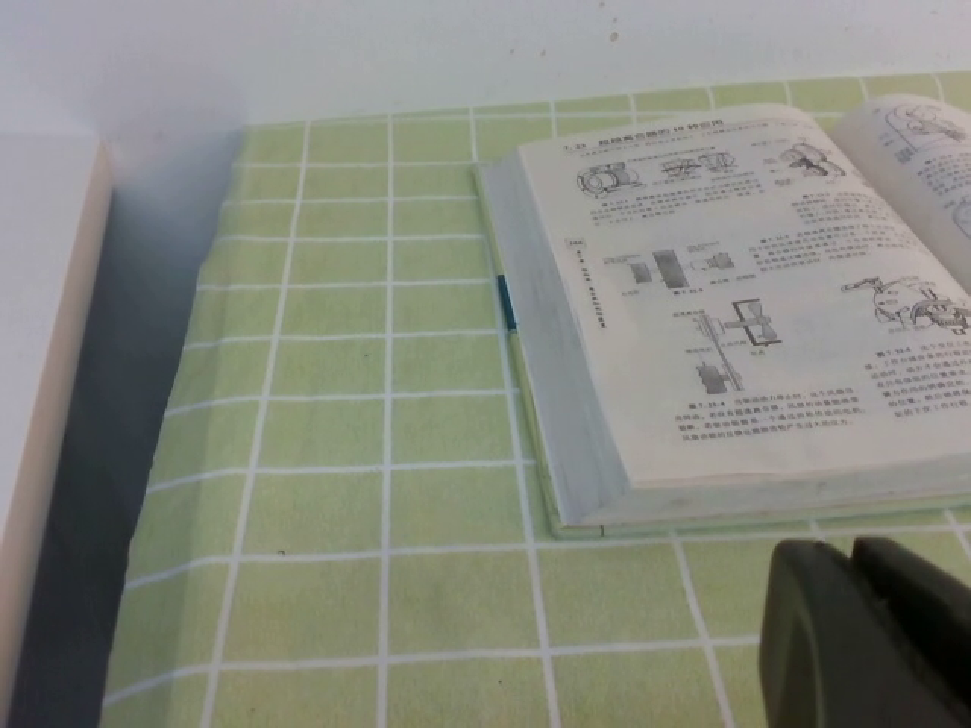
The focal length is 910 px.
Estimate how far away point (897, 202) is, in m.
0.467
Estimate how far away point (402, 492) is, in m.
0.337
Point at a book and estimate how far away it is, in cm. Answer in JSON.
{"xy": [736, 284], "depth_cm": 40.1}
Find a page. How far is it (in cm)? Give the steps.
Location: (774, 329)
Edge pixels: (579, 327), (939, 264)
Size in the image = √((939 − 579)² + (327 − 264)²) = 365 px
Actual size ≈ 16.1 cm
Depth = focal length × actual size ÷ size in the image = 910 × 16.1 ÷ 365 = 40.1 cm
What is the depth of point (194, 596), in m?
0.300
